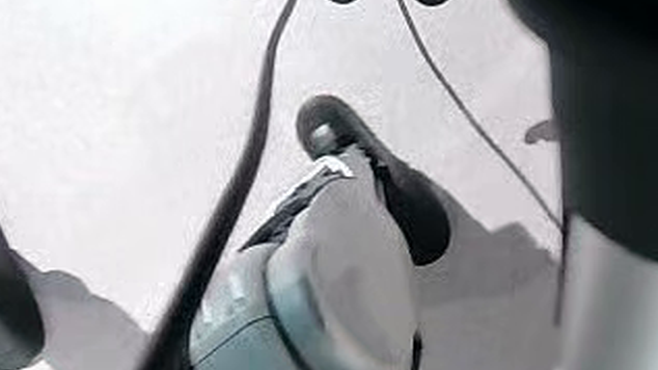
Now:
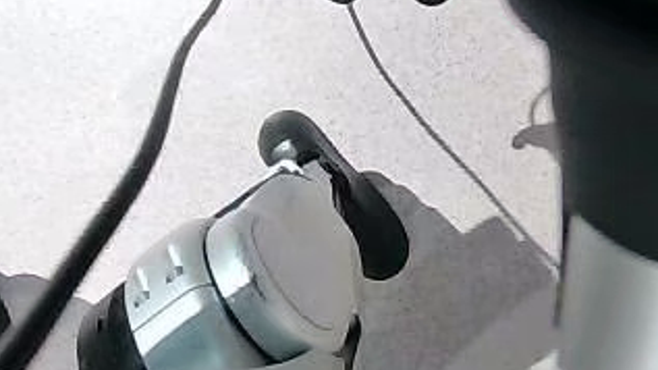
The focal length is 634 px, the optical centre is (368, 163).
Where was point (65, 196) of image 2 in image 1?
[102, 181]
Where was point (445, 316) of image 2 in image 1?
[482, 307]
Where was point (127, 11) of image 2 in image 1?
out of view
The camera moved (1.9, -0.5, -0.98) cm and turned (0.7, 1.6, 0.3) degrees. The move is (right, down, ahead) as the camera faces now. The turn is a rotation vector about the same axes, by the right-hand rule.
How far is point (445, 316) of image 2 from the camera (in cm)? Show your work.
In image 1: (482, 307)
Lens distortion: small
Without the rotation = (482, 307) rotated by (-0.7, -1.6, -0.3) degrees = (465, 314)
Shift in x = 465 - 445 = 20 px
Pixels from centre = 465 - 368 = 97 px
Depth = (focal length × move right - pixels from centre × move ahead) / shift = (634 × 1.9 - 97 × (-0.98)) / 20 = (1204.6 - (-95.06)) / 20 = 1299.66 / 20 = 65.0 cm
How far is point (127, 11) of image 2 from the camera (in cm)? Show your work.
In image 1: out of view, so can't triangulate
Depth ≈ 61.1 cm
